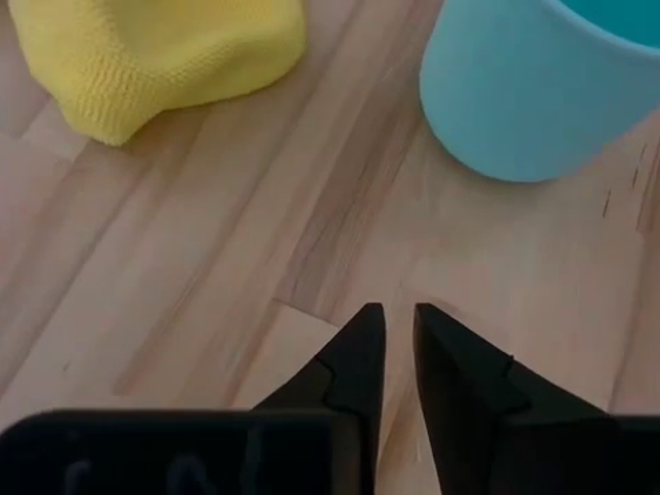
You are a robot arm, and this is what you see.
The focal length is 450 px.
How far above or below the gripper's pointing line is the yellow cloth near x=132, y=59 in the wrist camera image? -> 2.5 inches up
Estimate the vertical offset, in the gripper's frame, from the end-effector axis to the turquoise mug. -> 2.4 inches up
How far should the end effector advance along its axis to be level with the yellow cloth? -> 2.1 inches
